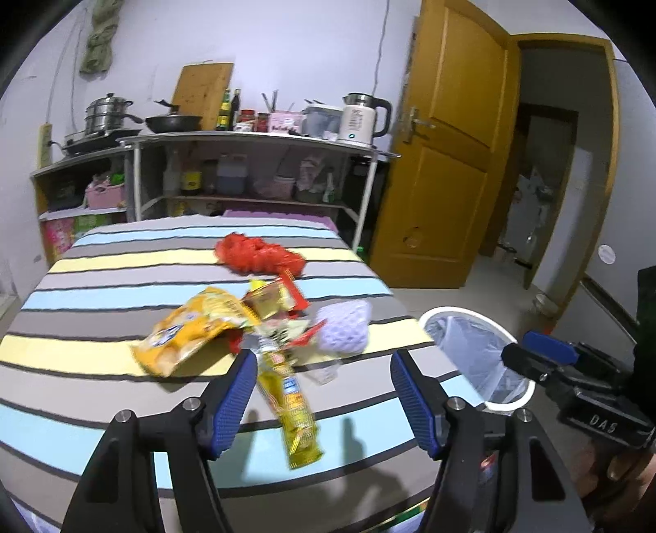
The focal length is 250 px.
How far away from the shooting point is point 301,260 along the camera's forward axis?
0.346 metres

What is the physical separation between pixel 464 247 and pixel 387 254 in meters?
0.586

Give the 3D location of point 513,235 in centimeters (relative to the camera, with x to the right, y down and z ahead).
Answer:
(247.8, -66.8, 259.9)

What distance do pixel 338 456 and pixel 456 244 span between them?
154.2 centimetres

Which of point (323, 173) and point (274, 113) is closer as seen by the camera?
point (274, 113)

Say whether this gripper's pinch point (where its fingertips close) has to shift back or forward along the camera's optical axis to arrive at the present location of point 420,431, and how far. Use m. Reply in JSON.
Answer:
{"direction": "back", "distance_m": 0.058}

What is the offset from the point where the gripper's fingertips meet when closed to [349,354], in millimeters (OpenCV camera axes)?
(25, 33, 115)

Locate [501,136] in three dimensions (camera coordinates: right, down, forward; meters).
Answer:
(1.064, -0.908, 1.044)

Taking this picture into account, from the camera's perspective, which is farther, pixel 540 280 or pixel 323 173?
pixel 540 280

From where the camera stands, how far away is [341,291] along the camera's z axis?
0.352 metres

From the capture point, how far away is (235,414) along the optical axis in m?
0.082

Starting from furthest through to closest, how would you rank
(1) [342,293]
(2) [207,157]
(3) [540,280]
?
(3) [540,280] > (2) [207,157] > (1) [342,293]

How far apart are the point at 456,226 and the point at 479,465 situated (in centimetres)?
154.9

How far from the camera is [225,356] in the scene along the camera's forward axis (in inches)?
8.62

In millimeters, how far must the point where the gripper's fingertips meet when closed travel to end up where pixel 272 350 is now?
76

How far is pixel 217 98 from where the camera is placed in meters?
0.935

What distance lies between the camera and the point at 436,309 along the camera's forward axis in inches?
17.20

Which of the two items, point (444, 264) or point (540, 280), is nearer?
point (444, 264)

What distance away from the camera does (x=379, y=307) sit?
1.104ft

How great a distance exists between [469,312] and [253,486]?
47.8 centimetres

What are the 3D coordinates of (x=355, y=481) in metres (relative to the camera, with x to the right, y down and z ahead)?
(0.021, 0.138, 0.138)

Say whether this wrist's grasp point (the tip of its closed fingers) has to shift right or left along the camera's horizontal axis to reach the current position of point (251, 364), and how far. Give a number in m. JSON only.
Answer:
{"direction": "left", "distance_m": 0.034}

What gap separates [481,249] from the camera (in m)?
2.516

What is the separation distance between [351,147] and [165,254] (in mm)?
820

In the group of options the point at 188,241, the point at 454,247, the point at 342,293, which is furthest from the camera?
the point at 454,247

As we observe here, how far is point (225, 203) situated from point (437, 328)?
1.192 m

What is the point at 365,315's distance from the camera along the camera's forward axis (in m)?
0.231
